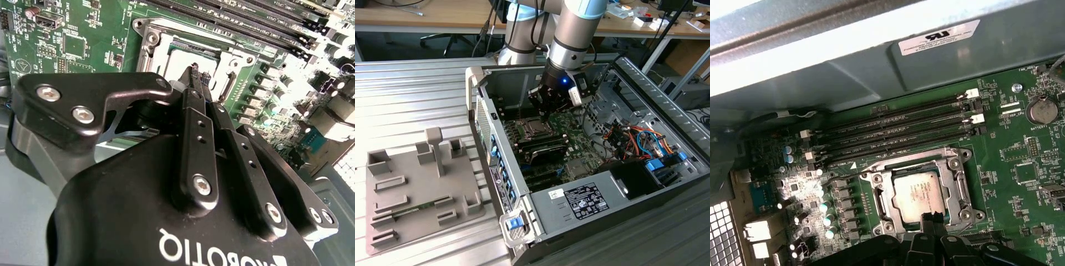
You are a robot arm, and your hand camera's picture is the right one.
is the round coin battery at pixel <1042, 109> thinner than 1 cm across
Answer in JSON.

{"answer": false}

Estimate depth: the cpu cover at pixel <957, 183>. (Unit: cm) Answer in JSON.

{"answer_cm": 18.8}

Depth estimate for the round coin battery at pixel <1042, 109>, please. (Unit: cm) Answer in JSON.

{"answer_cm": 17.5}

